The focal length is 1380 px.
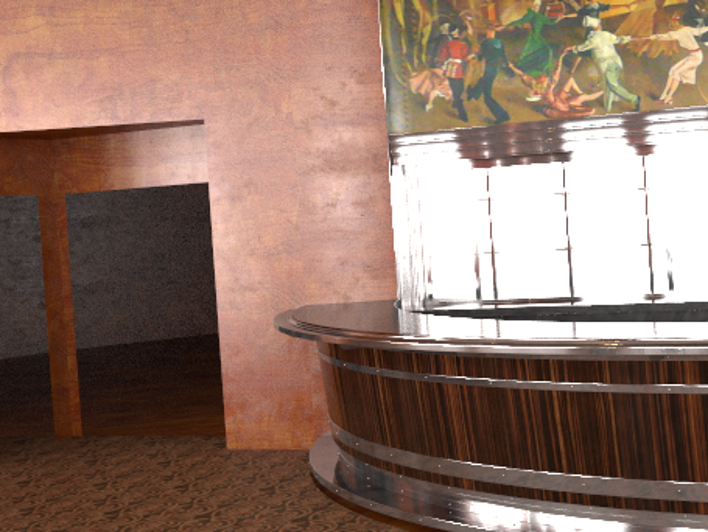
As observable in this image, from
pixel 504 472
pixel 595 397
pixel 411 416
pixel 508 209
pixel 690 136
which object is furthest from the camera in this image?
pixel 508 209

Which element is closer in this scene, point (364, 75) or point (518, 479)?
point (518, 479)

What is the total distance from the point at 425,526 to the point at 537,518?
3.12 ft

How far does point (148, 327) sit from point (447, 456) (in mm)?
14522

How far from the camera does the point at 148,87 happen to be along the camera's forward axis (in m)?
10.2

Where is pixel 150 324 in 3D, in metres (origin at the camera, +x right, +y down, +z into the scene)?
(-3.11, 0.89, 21.25)

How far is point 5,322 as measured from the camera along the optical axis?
19.9m

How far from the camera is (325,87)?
9854 mm

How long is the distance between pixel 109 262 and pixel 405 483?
1390cm

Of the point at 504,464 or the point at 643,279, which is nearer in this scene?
the point at 504,464

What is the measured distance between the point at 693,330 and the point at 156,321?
15.8 meters

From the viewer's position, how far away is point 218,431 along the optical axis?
11.5 meters

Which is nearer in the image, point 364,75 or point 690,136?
point 690,136

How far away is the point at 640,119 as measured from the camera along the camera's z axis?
355 inches

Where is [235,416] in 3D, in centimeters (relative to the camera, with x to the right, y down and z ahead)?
(-87, 111, 1026)

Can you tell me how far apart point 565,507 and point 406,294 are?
3555mm

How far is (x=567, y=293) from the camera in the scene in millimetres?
9579

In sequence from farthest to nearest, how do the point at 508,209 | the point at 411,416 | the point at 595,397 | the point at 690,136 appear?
the point at 508,209 > the point at 690,136 > the point at 411,416 > the point at 595,397

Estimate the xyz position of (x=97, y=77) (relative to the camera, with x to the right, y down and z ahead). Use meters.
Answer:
(-1.89, -1.39, 10.20)

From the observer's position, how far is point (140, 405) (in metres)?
13.6

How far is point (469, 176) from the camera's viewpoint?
9.84 metres

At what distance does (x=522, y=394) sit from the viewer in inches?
262

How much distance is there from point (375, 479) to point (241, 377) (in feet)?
7.99
